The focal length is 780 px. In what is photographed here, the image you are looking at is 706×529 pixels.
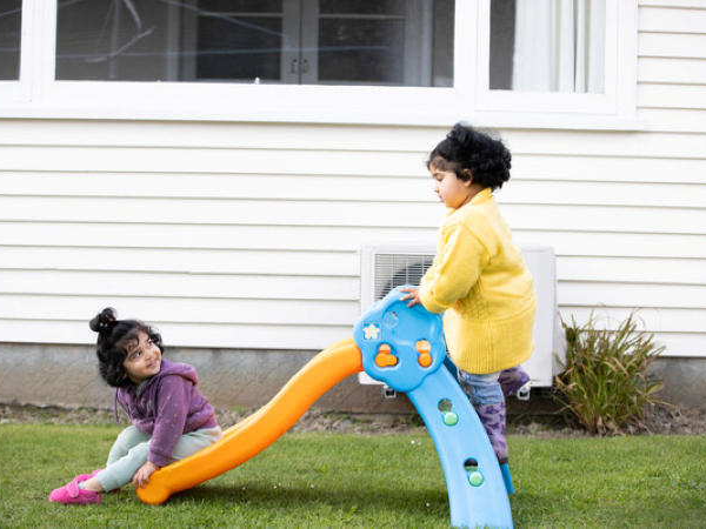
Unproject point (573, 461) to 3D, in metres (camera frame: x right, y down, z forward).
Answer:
(1.03, 0.92, 3.65)

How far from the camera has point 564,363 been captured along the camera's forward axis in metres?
4.40

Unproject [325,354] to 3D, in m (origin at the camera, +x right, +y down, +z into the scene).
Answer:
(-0.10, 0.34, 2.92)

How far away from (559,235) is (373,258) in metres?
1.20

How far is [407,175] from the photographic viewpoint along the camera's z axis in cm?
470

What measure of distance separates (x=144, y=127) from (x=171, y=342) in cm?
130

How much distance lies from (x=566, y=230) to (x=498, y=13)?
1481 millimetres

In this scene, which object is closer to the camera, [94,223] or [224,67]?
[94,223]

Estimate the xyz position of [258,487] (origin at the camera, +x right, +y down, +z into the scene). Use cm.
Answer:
(-39, 92, 321)

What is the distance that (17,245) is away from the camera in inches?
184

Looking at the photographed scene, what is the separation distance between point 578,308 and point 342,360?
229cm

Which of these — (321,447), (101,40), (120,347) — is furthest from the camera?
(101,40)

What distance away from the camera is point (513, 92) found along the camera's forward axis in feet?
15.7

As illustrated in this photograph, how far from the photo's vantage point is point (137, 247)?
4.68m

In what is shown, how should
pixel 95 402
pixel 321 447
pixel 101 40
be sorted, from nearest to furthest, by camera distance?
1. pixel 321 447
2. pixel 95 402
3. pixel 101 40

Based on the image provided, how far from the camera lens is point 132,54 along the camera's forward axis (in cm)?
650

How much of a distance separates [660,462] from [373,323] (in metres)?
1.69

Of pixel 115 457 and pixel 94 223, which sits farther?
pixel 94 223

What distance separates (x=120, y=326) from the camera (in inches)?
117

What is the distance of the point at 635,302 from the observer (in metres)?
4.70

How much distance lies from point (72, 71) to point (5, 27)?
2.58ft

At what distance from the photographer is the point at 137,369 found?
2942 mm

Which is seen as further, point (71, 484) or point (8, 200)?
point (8, 200)
